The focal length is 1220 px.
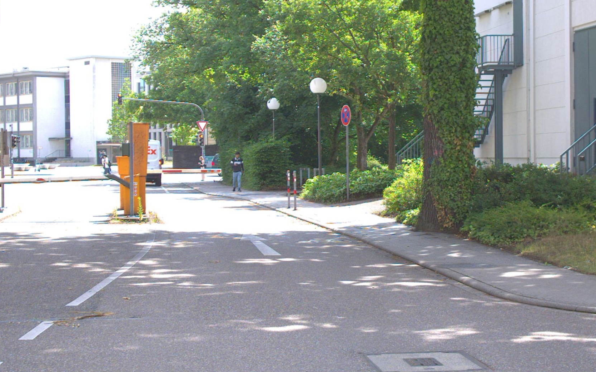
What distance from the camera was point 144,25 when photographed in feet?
241

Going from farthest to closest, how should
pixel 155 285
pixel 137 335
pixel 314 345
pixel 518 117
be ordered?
pixel 518 117, pixel 155 285, pixel 137 335, pixel 314 345

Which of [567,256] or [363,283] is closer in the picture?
[363,283]

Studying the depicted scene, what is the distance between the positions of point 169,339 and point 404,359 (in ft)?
6.33

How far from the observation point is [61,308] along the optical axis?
37.9 ft

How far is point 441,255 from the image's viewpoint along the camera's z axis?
1696 centimetres

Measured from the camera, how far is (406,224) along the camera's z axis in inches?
916

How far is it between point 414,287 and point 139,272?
3.53 metres

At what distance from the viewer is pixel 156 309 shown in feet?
37.4

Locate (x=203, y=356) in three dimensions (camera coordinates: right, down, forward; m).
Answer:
(-0.68, 1.23, 8.87)

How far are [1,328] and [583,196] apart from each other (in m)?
12.3

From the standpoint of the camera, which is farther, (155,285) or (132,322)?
(155,285)

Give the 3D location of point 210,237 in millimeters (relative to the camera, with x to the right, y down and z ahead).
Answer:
(-1466, 870, 20625)

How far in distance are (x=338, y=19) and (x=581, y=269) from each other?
2323 cm

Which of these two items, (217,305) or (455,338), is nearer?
(455,338)

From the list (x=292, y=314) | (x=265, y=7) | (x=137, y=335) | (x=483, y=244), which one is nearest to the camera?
(x=137, y=335)

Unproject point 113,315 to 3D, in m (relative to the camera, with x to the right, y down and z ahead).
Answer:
(-1.65, 1.15, 11.01)

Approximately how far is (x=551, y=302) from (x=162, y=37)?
63.3 metres

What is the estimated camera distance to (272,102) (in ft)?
186

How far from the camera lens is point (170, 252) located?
17662 millimetres

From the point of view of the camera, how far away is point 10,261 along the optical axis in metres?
16.4

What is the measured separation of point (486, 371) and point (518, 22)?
3396 cm

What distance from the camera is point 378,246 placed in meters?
18.9
